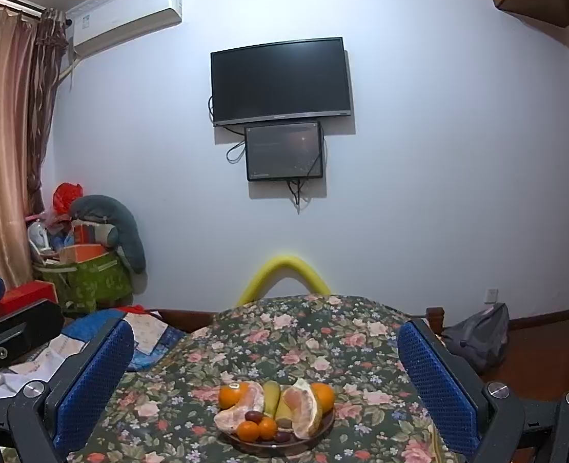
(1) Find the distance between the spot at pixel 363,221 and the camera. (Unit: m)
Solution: 1.64 m
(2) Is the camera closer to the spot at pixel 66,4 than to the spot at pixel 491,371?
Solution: no
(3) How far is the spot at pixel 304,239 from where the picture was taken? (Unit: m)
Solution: 1.71 m
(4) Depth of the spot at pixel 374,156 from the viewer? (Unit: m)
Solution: 1.58 m
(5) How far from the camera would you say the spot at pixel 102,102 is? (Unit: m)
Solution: 1.75 m
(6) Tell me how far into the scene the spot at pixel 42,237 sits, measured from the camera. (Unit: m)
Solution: 1.58 m
